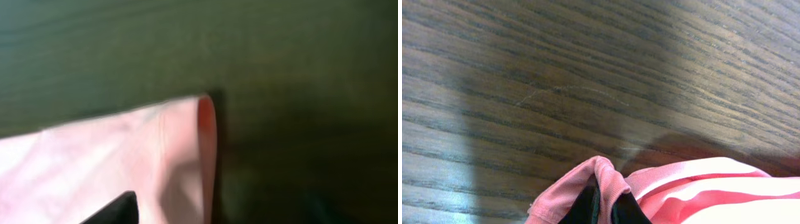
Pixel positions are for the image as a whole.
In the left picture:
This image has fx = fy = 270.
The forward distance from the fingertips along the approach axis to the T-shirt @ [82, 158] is 4.1 cm.
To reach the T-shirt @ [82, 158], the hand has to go left.
